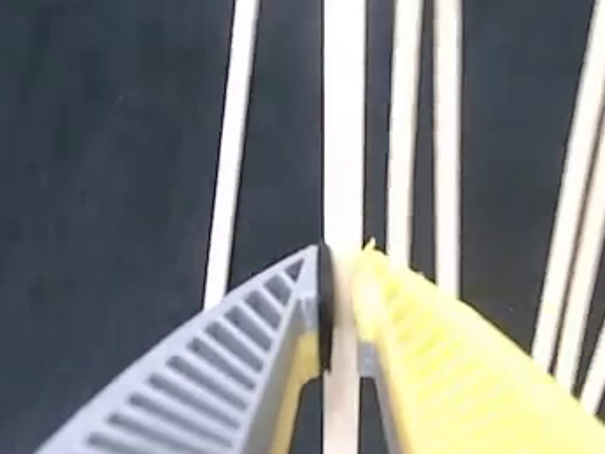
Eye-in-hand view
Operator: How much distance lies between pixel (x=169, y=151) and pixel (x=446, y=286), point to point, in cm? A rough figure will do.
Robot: 12 centimetres
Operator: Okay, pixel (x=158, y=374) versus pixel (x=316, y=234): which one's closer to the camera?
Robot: pixel (x=158, y=374)
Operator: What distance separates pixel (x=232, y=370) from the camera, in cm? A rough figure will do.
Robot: 11 centimetres
